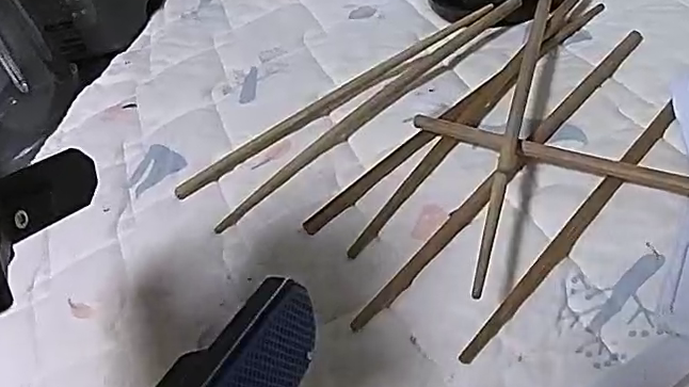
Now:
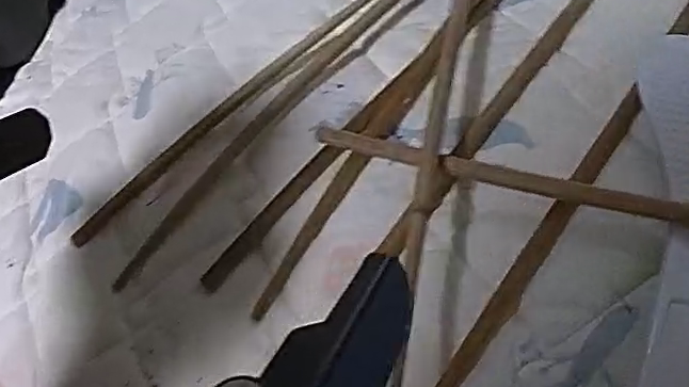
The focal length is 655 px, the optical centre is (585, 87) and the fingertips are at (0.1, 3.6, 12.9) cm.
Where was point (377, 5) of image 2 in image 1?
[463, 33]
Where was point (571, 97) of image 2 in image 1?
[618, 110]
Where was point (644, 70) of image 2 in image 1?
[677, 93]
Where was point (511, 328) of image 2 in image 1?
[564, 266]
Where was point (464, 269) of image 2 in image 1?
[528, 225]
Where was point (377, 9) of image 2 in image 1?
[463, 36]
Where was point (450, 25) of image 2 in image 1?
[527, 50]
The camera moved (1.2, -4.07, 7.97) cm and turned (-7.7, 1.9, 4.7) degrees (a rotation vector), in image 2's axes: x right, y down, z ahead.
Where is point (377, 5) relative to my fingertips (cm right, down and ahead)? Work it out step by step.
Match in image 1: (463, 33)
Lens distortion: too large to triangulate
Depth ≈ 32.3 cm
Right of the camera ≈ -10.7 cm
Down from the camera ≈ -4.2 cm
Offset = (right, down, depth) - fingertips = (-10.7, -4.2, 32.3) - (0.1, 3.6, 12.9) = (-10.8, -7.8, 19.4) cm
If I closed now, would that point be between the fingertips? no
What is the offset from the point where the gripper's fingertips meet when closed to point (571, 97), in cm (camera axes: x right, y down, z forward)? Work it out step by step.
Match in image 1: (618, 110)
Lens distortion: small
Without the rotation = (618, 110) rotated by (7.7, -1.9, -4.7) degrees = (595, 20)
Shift in y = 20 - 97 = -77 px
Pixels from centre = 20 - 87 = -67 px
Depth = (focal length · move down - pixels from centre · move ahead) / shift = (655 · (-4.07) - (-67) · 7.97) / (-77) = (-2665.85 - (-533.99)) / (-77) = -2131.86 / (-77) = 27.7 cm
Right of the camera = (x - centre x) · depth / focal length = (571 - 585) · 27.7 / 655 = -0.6 cm
Down from the camera = (y - centre y) · depth / focal length = (97 - 87) · 27.7 / 655 = 0.4 cm
Offset = (right, down, depth) - fingertips = (-0.6, 0.4, 27.7) - (0.1, 3.6, 12.9) = (-0.7, -3.2, 14.8) cm
If I closed now, would that point be between the fingertips? no
